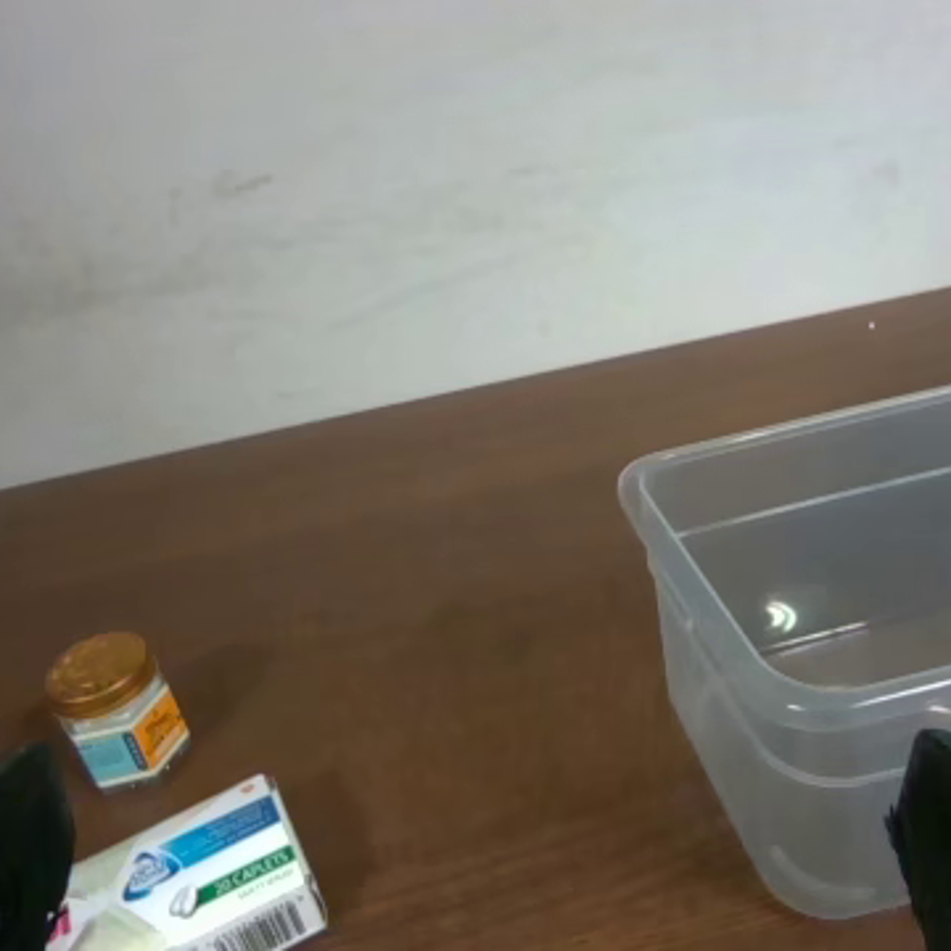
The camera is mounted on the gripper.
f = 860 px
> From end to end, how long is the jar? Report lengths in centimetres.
5.9 centimetres
